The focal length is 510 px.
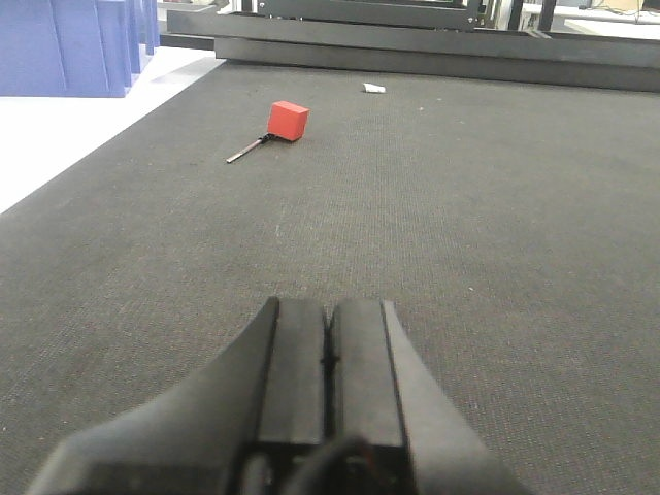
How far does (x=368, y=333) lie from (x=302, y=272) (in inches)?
9.98

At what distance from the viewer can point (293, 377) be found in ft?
0.288

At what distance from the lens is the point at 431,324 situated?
0.312m

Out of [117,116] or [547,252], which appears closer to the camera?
[547,252]

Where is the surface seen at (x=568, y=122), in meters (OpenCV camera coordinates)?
(0.364, -0.150, 0.747)

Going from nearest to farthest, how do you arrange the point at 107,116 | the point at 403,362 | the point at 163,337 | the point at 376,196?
the point at 403,362
the point at 163,337
the point at 376,196
the point at 107,116

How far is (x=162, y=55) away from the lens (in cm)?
118.5

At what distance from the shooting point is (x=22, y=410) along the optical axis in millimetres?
242

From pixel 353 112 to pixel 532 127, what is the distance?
0.822ft

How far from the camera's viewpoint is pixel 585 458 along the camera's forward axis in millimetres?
233

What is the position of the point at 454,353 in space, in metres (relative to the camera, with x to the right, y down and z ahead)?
(0.077, 0.073, 0.290)

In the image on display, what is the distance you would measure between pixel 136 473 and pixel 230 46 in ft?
3.425

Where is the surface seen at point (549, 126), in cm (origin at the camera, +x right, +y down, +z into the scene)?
(32.6, -14.0, 72.5)

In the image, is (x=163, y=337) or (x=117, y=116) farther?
(x=117, y=116)

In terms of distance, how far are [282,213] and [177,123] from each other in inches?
11.63

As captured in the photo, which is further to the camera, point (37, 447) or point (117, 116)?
point (117, 116)

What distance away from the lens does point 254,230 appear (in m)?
0.407

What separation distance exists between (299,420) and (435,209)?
397 millimetres

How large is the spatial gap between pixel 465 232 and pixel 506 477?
370mm

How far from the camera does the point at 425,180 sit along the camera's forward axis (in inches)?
20.40

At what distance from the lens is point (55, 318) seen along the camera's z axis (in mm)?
302

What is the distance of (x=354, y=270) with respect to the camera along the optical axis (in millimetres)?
361

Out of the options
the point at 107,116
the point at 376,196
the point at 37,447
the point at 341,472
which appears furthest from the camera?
the point at 107,116
